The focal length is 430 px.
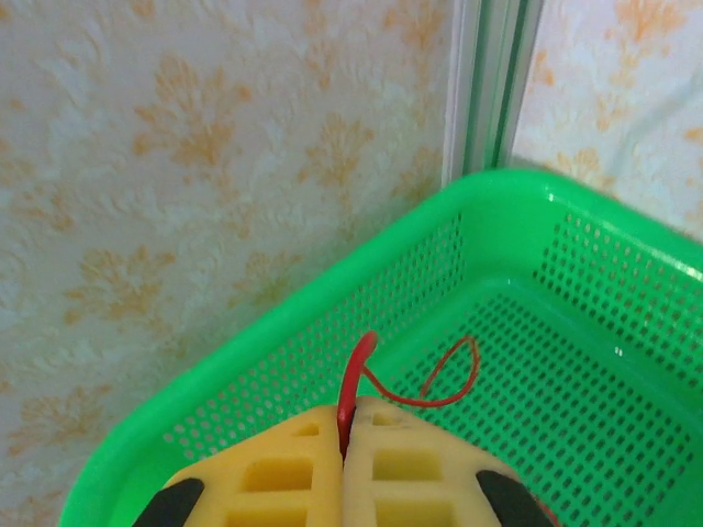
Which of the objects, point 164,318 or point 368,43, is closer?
point 368,43

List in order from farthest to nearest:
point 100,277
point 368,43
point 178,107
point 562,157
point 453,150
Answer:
1. point 453,150
2. point 562,157
3. point 368,43
4. point 100,277
5. point 178,107

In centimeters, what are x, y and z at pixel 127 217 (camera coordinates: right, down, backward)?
(-10.1, -2.2, -19.9)

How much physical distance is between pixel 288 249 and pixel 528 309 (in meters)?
0.201

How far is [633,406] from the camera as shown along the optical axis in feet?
0.961

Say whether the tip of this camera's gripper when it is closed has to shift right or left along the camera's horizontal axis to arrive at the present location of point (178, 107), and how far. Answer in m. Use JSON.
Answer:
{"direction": "left", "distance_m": 0.073}

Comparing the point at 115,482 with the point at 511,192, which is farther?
the point at 511,192

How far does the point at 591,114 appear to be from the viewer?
0.267 metres

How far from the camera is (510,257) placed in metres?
0.350

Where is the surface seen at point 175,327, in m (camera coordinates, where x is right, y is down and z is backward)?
(-0.104, 0.038, -0.261)

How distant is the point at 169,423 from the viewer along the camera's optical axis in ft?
0.782

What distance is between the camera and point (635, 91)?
23.9cm

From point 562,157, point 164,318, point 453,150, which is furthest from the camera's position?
point 453,150

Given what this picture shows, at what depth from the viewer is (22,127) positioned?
15.3 centimetres

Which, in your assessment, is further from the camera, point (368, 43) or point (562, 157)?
point (562, 157)

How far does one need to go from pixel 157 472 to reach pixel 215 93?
8.15 inches

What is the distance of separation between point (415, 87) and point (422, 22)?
0.038m

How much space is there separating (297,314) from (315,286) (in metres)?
0.022

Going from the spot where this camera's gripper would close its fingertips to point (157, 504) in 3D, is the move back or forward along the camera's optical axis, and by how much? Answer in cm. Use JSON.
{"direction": "back", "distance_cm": 3.7}

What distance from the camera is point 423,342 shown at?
0.342m

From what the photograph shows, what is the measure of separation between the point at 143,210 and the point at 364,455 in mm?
175

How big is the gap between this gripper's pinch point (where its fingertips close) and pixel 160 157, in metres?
0.154

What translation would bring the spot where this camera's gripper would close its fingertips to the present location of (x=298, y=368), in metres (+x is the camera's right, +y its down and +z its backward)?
(-0.033, 0.034, -0.193)

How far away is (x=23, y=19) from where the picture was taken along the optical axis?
0.136 m

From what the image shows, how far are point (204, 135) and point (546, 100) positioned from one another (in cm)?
22.2

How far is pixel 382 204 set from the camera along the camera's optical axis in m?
0.325

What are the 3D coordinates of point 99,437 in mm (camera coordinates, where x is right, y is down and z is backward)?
(-158, 111, -275)
